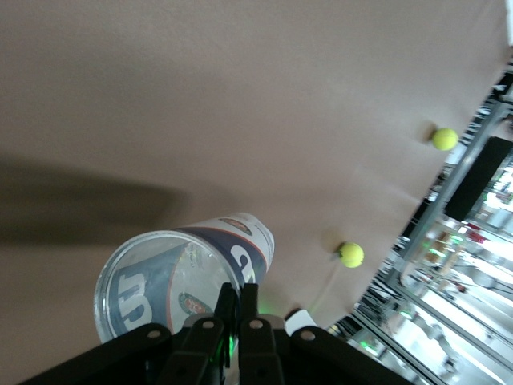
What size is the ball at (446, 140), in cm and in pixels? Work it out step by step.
Real span ≈ 7.0 cm
Edges: (436, 130), (453, 147)
Apparent span = sqrt((453 - 436)^2 + (147 - 130)^2) = 24 px
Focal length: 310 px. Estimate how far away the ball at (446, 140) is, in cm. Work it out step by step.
Depth = focal length * real span / apparent span = 310 * 7.0 / 24 = 90.4 cm
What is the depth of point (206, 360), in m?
0.094
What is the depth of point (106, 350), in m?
0.103
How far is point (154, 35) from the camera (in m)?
0.258
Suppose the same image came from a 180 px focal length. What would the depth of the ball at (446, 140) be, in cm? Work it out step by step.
Depth = focal length * real span / apparent span = 180 * 7.0 / 24 = 52.5 cm
